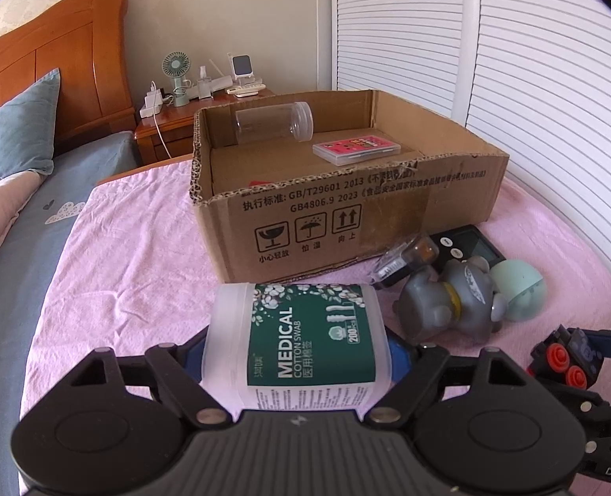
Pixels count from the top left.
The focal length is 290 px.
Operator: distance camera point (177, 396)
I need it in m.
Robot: 0.063 m.
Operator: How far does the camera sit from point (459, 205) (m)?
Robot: 0.216 m.
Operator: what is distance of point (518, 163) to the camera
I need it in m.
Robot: 0.463 m.
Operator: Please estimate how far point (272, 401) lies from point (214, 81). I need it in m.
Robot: 1.143 m.
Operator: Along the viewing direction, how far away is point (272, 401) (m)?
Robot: 0.106 m.
